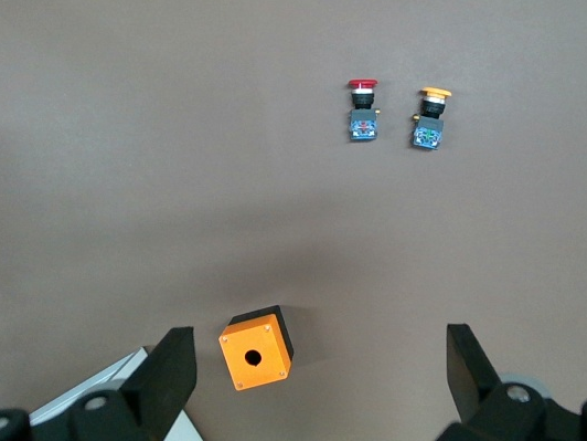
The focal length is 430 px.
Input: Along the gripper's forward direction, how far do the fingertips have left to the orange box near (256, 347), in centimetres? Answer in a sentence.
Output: For the fingertips to be even with the orange box near (256, 347), the arm must advance 36.4 centimetres.
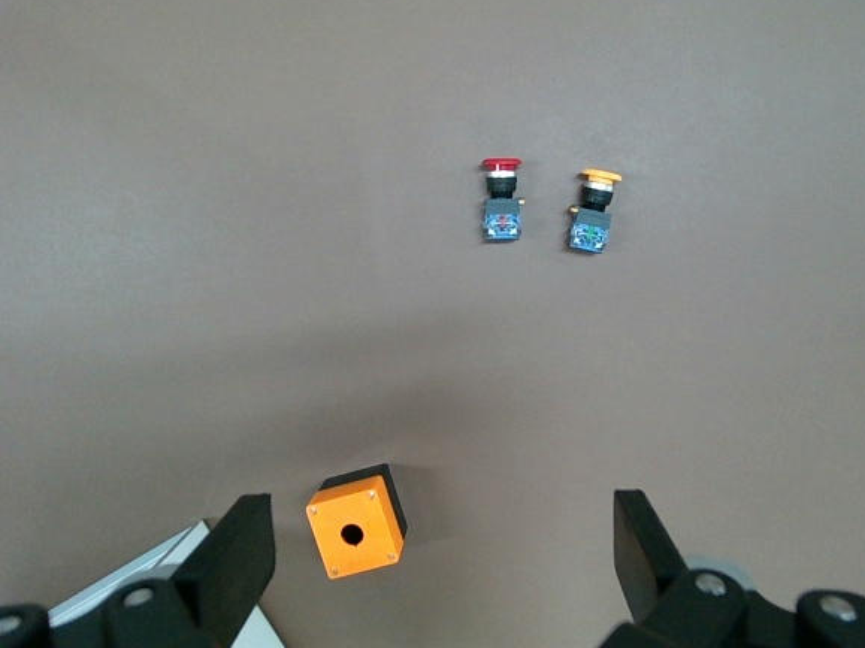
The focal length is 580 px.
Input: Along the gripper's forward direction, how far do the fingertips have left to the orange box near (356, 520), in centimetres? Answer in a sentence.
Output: For the fingertips to be even with the orange box near (356, 520), the arm must advance 36.4 centimetres.
